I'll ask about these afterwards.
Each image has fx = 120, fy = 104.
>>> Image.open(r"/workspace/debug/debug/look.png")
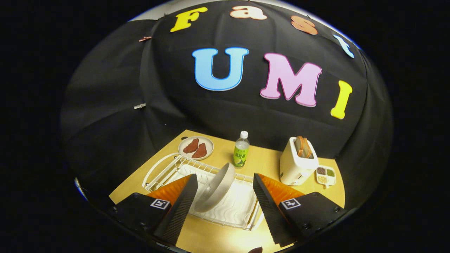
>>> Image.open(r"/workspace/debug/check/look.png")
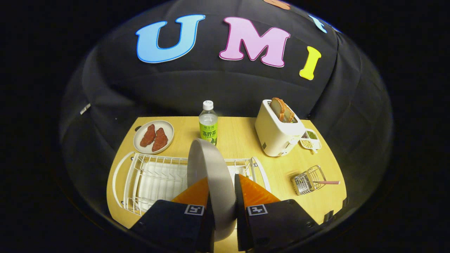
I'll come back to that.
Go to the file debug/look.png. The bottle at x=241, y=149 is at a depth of 0.457m.
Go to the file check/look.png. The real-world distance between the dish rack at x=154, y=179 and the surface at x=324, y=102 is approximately 1.217m.
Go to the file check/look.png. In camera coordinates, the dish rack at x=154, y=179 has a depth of 0.298m.
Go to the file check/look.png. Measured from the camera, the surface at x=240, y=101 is 0.621m away.
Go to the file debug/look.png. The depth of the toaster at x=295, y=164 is 0.358m.
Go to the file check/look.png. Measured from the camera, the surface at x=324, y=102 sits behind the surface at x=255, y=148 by 0.231m.
